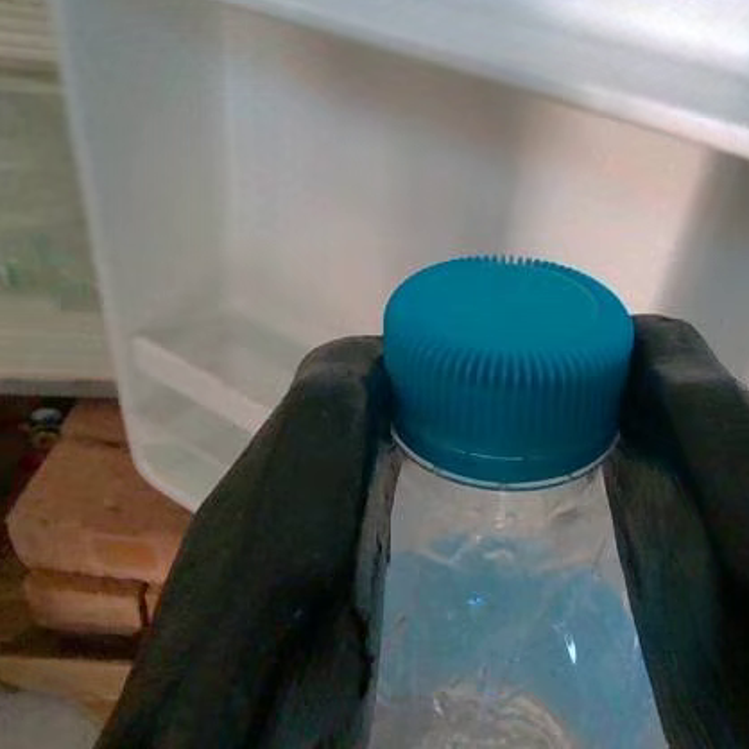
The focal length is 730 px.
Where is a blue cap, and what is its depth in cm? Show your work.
Pixel: (506, 350)
Opposite edges: (387, 371), (626, 371)
Apparent size = 626 − 387 = 239 px
True size ≈ 2.7 cm
Distance from the camera = focal length × true size / apparent size = 730 × 2.7 / 239 = 8.2 cm
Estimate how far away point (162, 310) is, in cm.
43.0
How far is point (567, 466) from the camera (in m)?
0.082
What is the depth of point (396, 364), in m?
0.083
